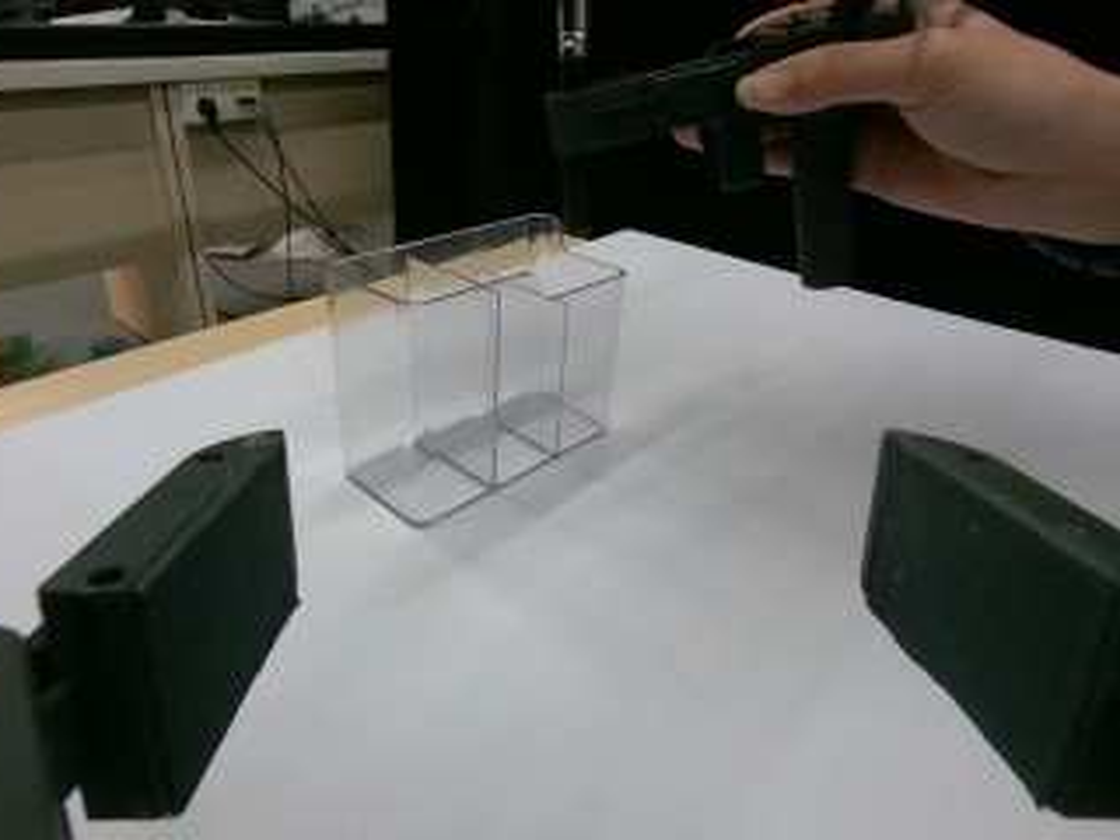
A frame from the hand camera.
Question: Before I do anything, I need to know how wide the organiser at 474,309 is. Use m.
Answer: 0.133 m

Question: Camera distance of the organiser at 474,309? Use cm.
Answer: 29.1 cm

